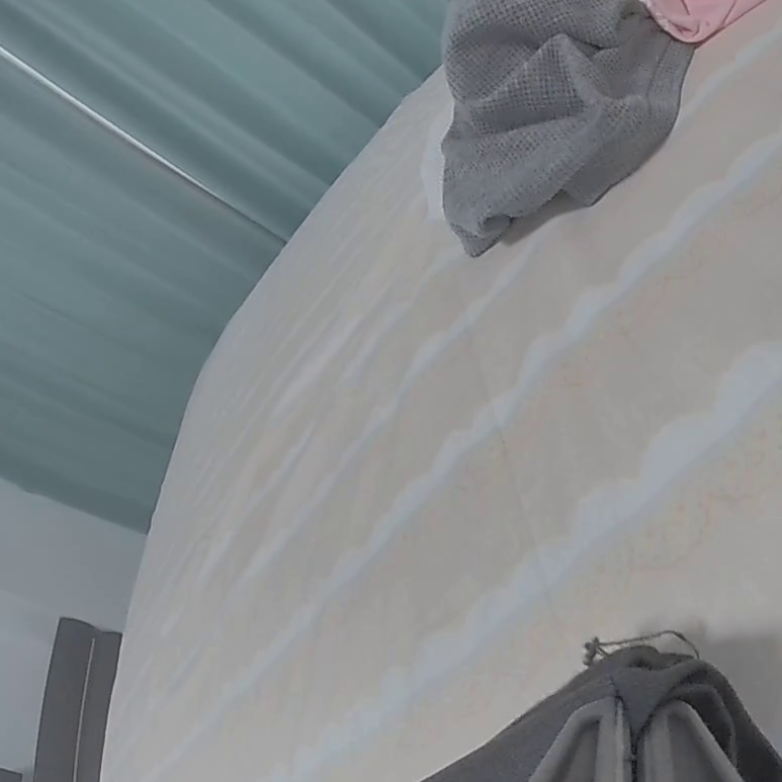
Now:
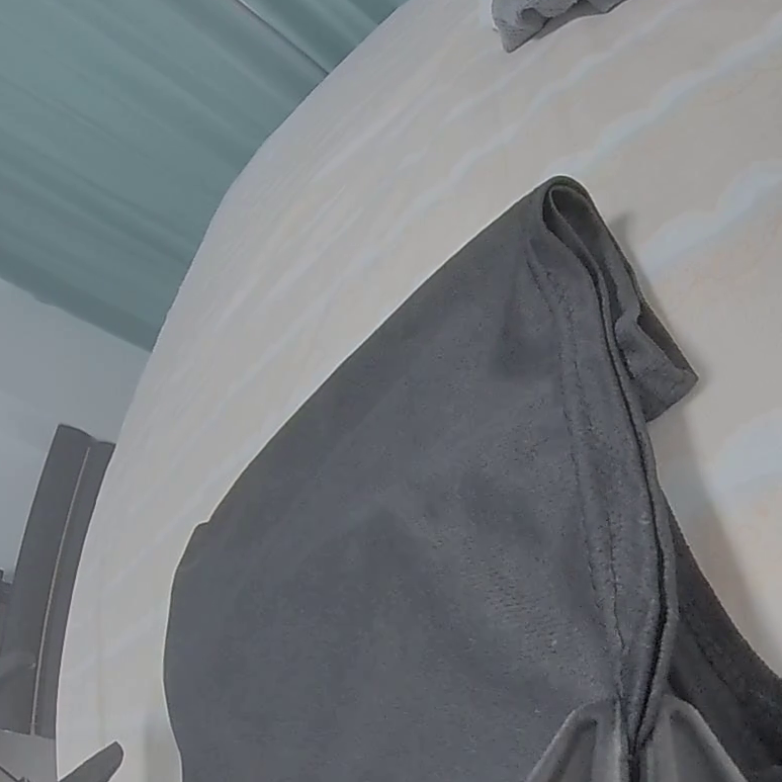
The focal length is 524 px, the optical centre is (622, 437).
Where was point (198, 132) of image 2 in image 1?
[165, 313]
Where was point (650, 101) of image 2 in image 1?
[713, 396]
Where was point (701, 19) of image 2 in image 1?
[744, 232]
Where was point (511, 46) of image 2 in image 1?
[475, 251]
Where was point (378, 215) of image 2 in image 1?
[355, 503]
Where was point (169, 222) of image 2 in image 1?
[149, 404]
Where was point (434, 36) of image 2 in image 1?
[384, 220]
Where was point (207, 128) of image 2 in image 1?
[174, 309]
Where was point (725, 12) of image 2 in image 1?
[779, 221]
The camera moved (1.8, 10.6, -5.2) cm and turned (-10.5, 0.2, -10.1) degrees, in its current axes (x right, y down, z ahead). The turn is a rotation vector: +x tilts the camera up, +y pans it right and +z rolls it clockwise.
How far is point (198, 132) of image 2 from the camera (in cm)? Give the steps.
In image 1: (165, 313)
Lens distortion: too large to triangulate
Depth by eye ≈ 123.5 cm
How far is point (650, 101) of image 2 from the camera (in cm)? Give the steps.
In image 1: (713, 396)
Lens distortion: too large to triangulate
Depth by eye ≈ 19.5 cm
